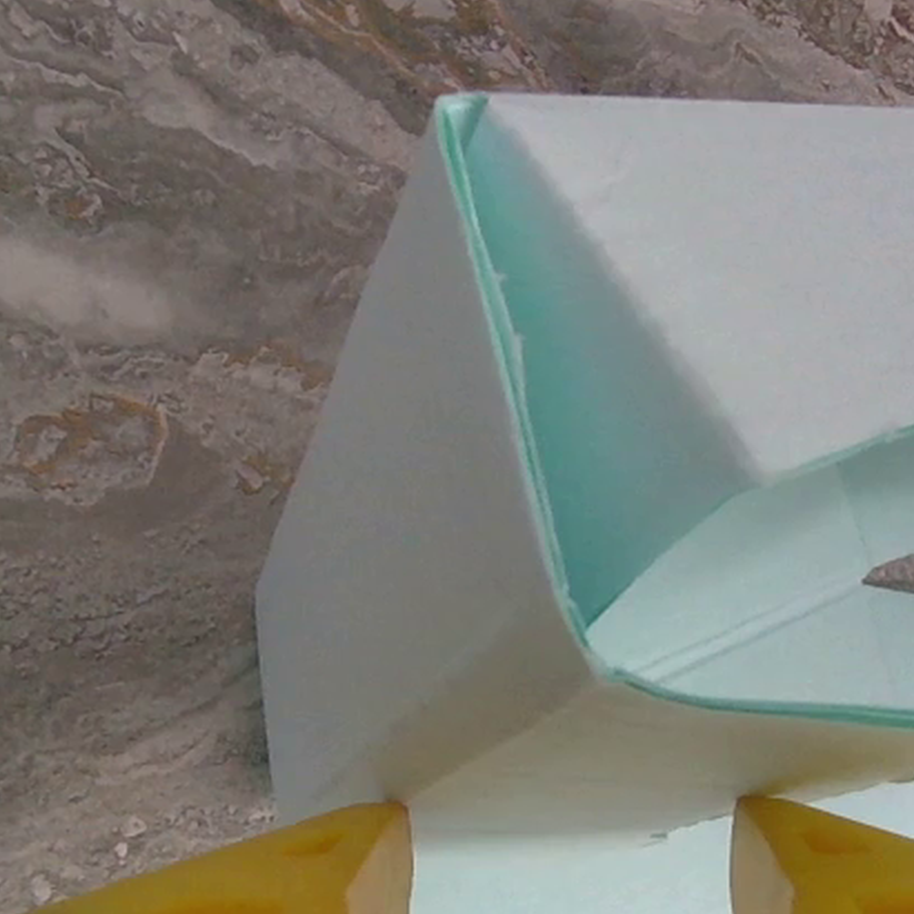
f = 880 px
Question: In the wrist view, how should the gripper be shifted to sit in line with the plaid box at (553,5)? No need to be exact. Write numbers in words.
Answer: No plaid box visible.

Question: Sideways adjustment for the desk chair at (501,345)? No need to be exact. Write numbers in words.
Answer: Not in frame.

Question: Locate the paper box with one point.
Answer: (723,323)

